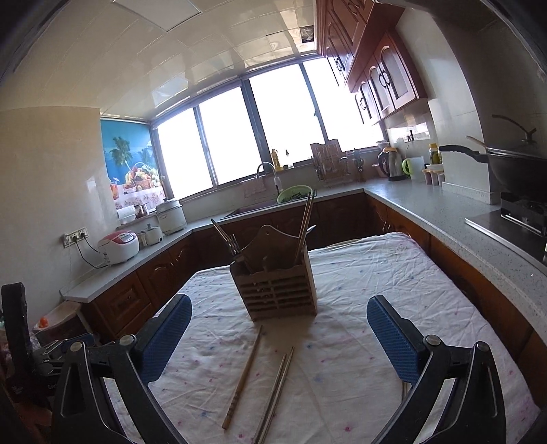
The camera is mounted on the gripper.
Of the holder at (x=277, y=290) and the chopstick at (x=243, y=376), is the latter farther from the camera?
Answer: no
Less than 0.5 metres from the camera: is that where pixel (x=264, y=349) is?
Answer: yes
am i right that pixel (x=197, y=217) is further from camera than pixel (x=182, y=230)
Answer: yes
What's the distance between pixel (x=264, y=349) and the holder at (x=277, y=290)? I need it in m.
Answer: Approximately 0.12 metres.
What distance separates pixel (x=361, y=149) from the camera? I need it in m.
Answer: It's about 1.85 metres away.
does pixel (x=165, y=256) sit closer to the lens than pixel (x=305, y=117) does
Answer: yes
Tell me the distance from the camera to pixel (x=218, y=119). I need it in m.
Answer: Its depth is about 2.11 metres.
Find the distance between pixel (x=305, y=117) and the chopstick at (x=243, y=376). I need it in m.
Answer: Estimated: 2.25 metres.
